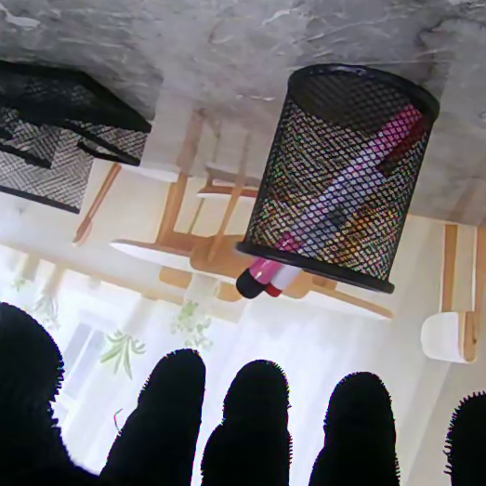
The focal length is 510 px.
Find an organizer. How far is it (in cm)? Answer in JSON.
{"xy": [357, 114], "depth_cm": 25.0}
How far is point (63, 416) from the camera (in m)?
0.675
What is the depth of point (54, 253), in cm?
79.6
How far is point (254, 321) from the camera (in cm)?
57.7
